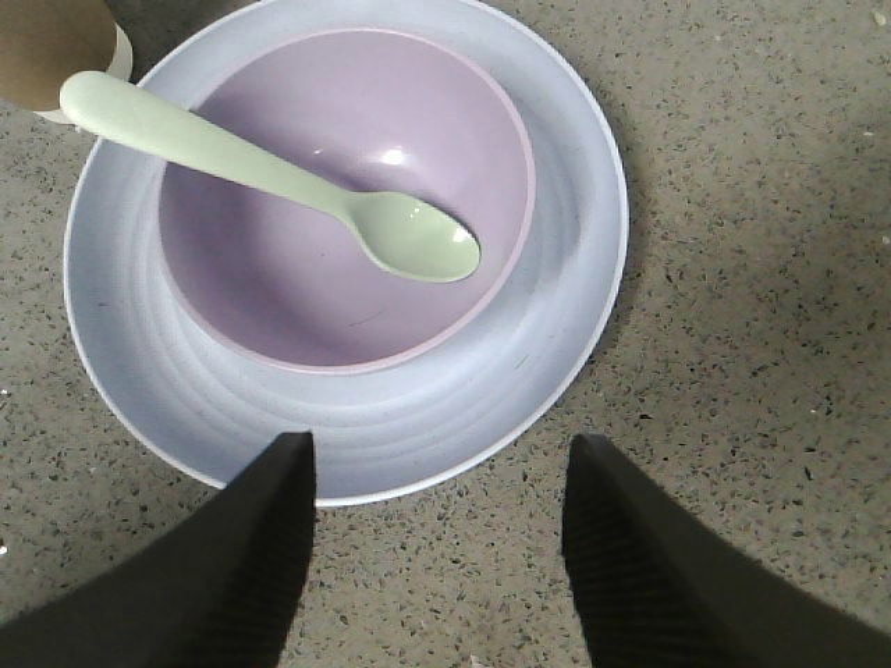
the plate at pixel column 397, row 430 separation from fingertips (cm): 12.7
alignment offset from the gripper's centerline to the cup (cm; positive means right and up): -16.1, +7.4
horizontal and vertical gripper correction for the bowl at pixel column 376, row 110 (cm; use signs: + is right and up): -2.7, +4.7
